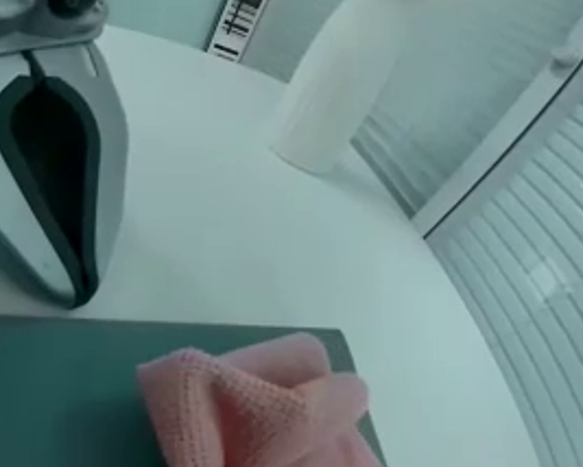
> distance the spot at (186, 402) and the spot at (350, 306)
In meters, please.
0.167 meters
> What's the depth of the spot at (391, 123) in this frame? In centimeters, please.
57.4 centimeters
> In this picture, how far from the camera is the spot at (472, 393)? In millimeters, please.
247 millimeters
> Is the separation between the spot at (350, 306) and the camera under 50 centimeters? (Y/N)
Y
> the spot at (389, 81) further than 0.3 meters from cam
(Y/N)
Y
